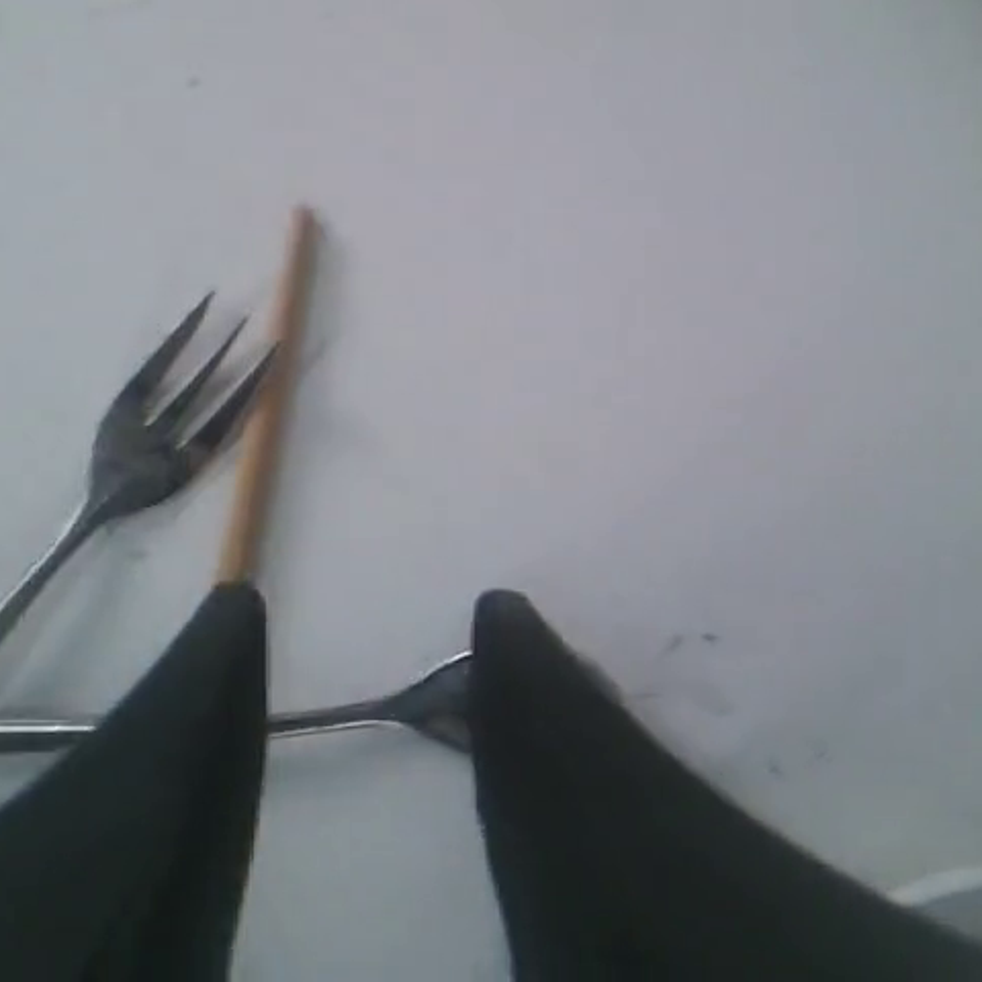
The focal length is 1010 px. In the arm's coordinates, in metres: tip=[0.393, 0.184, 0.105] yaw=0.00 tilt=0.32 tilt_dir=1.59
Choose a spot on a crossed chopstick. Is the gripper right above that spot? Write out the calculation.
Crossed chopstick: at (266, 389)
Spot straight below the gripper: (381, 584)
Error right in the image ≈ -0.027 m
Error up in the image ≈ 0.043 m
Image right, in the arm's axes = (cos(yaw), sin(yaw)) = (cos(0.00), sin(0.00)) = (1.000, 0.000)
Image up, in the arm's axes = (-sin(yaw), cos(yaw)) = (0.000, 1.000)
Move = error right × image right + error up × image up = -0.027 × (1.000, 0.000) + 0.043 × (0.000, 1.000) = (-0.027, 0.043) m
Target = tip + move = (0.393, 0.184) + (-0.027, 0.043) = (0.366, 0.227) m
Length of the move = √((-0.027)² + 0.043²) = 0.051 m
Lined up (within 0.02 m)? 0.051 ≥ 0.02, so no
